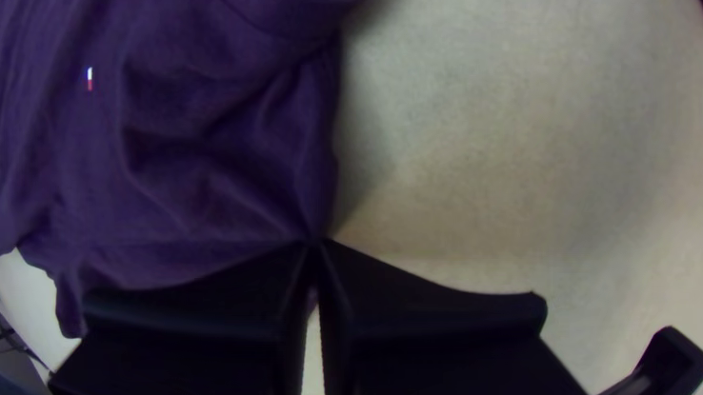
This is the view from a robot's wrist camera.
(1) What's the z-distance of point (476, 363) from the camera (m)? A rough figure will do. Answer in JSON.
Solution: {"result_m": 0.04}
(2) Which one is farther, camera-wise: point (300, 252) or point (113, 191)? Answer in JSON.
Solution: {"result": "point (113, 191)"}
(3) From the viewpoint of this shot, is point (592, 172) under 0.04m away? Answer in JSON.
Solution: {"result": false}
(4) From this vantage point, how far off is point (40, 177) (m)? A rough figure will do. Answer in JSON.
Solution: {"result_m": 0.14}
